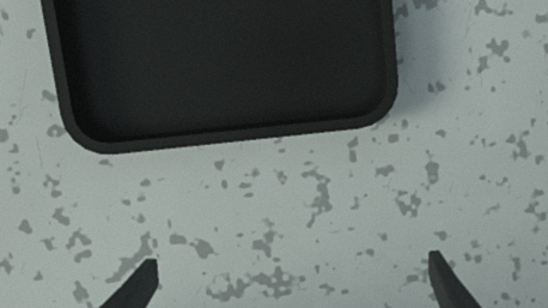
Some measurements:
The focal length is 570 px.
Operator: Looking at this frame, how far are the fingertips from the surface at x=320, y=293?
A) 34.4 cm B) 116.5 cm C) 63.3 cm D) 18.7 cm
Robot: D
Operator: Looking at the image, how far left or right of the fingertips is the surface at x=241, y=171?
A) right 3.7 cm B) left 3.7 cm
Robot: B
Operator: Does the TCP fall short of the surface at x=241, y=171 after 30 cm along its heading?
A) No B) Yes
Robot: A
